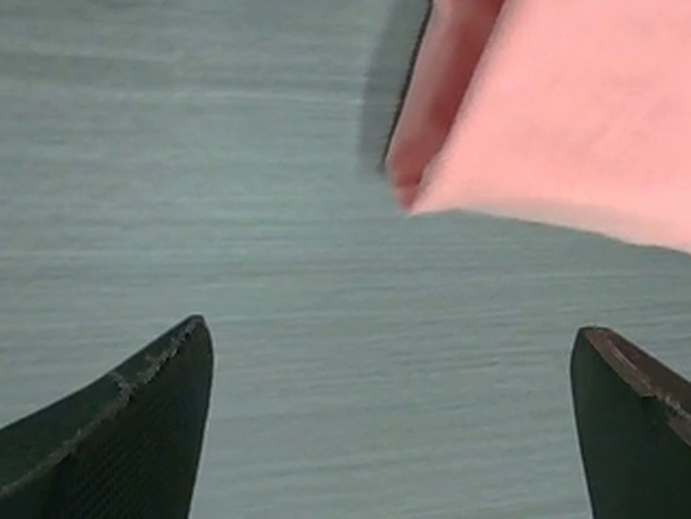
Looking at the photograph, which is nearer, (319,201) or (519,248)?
(319,201)

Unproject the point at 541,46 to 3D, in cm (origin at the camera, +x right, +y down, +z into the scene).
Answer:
(5.4, -5.9, 22.7)

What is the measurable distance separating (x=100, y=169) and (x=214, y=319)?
64 millimetres

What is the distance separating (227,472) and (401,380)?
7.3cm

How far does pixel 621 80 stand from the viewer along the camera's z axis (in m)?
0.241

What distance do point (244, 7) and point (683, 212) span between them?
0.504 feet

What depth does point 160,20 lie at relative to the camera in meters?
0.233

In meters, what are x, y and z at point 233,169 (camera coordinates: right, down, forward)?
(-0.034, -0.028, 0.261)

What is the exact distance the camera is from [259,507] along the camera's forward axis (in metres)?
0.334

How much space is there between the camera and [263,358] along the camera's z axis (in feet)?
0.981

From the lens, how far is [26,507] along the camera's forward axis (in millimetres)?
78

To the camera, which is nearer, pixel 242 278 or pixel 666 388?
pixel 666 388

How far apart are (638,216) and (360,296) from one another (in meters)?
0.098

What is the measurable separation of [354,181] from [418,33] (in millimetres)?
51

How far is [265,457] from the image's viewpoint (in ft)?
1.057

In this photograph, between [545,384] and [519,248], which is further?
[545,384]

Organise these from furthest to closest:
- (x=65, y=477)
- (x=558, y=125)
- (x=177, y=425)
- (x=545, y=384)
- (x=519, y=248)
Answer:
(x=545, y=384)
(x=519, y=248)
(x=558, y=125)
(x=177, y=425)
(x=65, y=477)

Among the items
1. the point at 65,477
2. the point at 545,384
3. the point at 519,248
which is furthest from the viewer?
the point at 545,384

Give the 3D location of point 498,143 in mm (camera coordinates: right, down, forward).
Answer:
(44, -33, 238)

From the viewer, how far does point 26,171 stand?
246mm

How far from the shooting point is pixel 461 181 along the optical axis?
24.4 cm

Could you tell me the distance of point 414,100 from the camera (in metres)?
0.260
